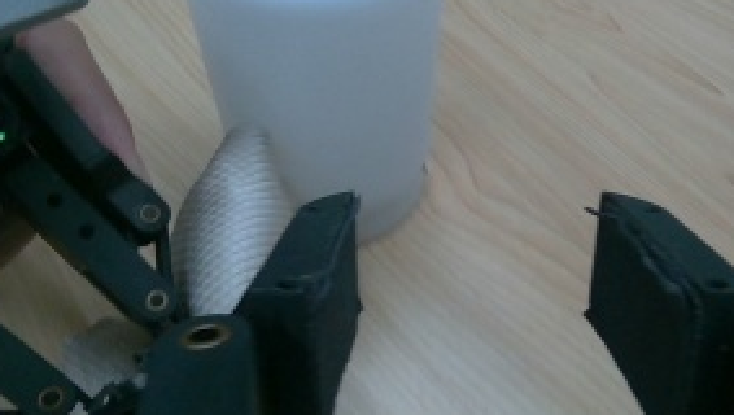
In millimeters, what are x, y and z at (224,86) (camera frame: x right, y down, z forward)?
(-45, -39, 187)

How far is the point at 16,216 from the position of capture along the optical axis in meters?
0.144

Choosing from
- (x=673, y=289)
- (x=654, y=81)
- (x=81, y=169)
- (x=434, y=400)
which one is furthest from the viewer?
(x=654, y=81)

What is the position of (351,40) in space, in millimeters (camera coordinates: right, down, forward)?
(-4, -48, 161)

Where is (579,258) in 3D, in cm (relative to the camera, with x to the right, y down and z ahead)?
(9.1, 2.2, 23.3)

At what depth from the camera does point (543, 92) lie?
0.296 metres

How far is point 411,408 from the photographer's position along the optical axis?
0.199 m

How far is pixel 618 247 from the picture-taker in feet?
0.288

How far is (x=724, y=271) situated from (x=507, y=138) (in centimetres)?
21.1

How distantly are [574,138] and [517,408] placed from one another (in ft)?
0.464

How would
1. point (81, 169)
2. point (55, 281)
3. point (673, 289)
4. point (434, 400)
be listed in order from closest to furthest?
point (673, 289) → point (81, 169) → point (434, 400) → point (55, 281)

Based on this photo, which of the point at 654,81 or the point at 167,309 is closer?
the point at 167,309

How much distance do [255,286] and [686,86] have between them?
305 millimetres

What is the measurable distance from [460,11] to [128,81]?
191 mm

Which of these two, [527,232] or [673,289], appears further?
[527,232]

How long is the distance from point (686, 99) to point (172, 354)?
1.011 ft

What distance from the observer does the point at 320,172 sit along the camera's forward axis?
20.1 cm

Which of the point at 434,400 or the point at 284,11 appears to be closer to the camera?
the point at 284,11

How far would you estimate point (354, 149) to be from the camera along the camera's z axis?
19.4 centimetres

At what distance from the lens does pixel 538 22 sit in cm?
33.3

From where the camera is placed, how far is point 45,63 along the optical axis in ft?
0.519

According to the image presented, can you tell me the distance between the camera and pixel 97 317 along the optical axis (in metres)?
0.224
